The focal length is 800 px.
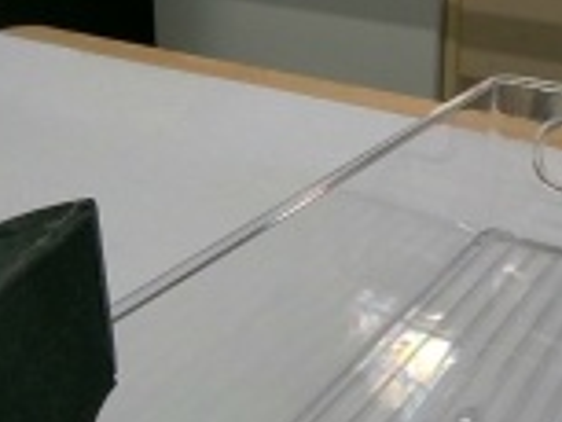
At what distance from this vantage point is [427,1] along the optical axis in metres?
1.544

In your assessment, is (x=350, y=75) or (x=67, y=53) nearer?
(x=67, y=53)

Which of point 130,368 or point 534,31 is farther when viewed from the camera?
point 534,31

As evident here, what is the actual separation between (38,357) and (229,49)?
1836mm

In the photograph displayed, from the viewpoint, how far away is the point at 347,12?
165.7cm

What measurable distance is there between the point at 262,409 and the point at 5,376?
0.159m

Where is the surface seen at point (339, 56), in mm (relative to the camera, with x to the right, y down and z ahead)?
(131, -332, 1708)

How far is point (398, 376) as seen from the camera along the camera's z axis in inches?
10.31

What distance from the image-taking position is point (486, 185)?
337 millimetres

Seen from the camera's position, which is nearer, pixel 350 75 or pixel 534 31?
pixel 534 31

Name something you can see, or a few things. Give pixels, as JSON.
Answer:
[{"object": "clear tray", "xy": [420, 354]}]

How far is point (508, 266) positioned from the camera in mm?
321

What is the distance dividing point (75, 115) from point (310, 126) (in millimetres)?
145

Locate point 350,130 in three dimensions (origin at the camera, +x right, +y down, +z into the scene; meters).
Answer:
(0.043, -0.048, 0.475)

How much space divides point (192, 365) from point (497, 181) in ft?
0.610

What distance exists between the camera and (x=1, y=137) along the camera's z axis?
1.567ft

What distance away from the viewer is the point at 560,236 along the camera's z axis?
331 millimetres

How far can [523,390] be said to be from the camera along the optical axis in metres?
0.250
